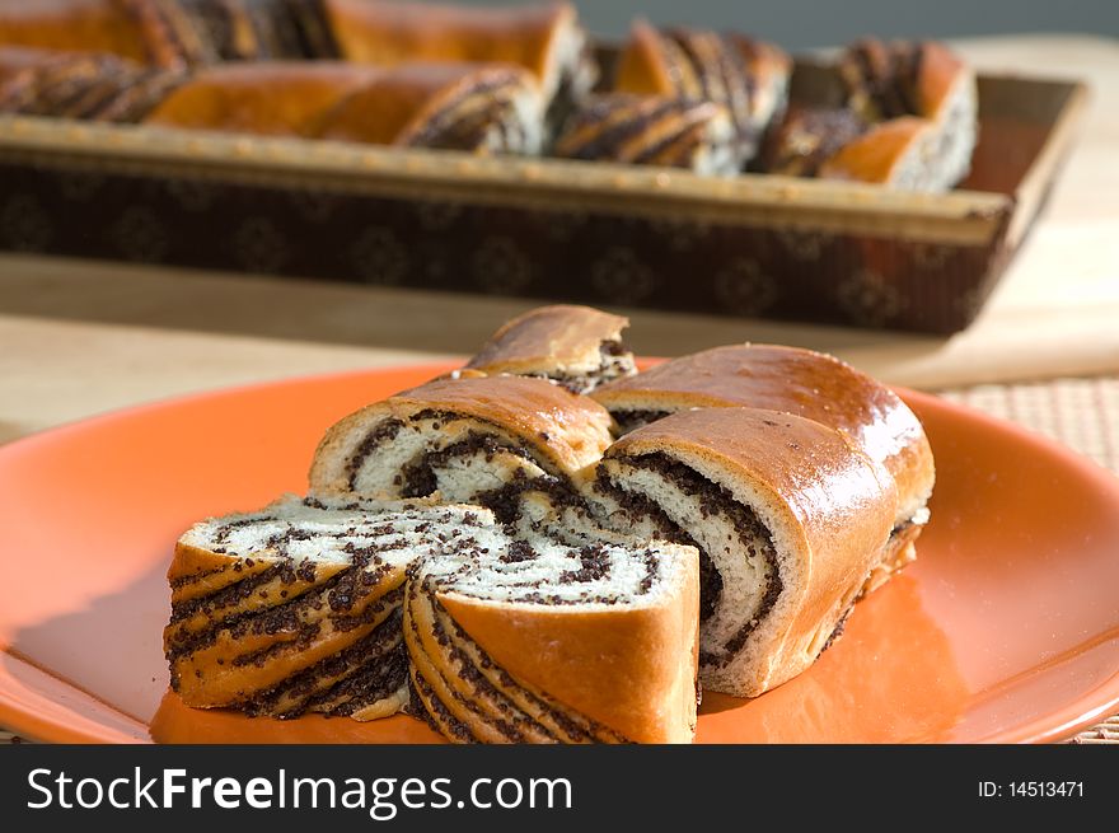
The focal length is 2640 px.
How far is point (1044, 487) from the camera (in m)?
0.54
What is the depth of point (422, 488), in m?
0.51
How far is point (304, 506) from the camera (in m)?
0.50
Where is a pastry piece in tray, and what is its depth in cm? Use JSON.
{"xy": [366, 103], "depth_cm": 79.4}
